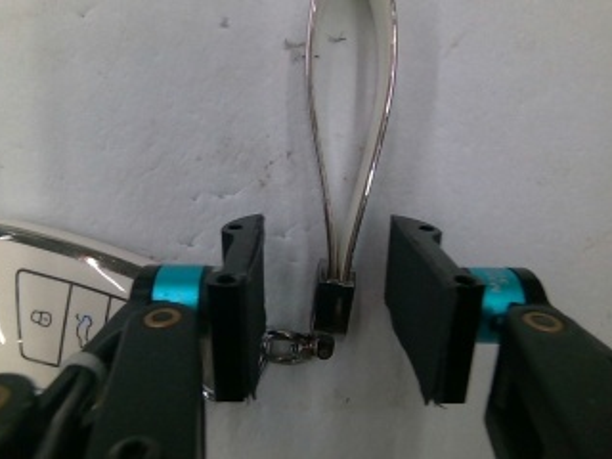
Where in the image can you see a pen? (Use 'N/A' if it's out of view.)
N/A
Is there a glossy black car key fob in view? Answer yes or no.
no
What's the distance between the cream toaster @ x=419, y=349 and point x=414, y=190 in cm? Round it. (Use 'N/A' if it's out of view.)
N/A
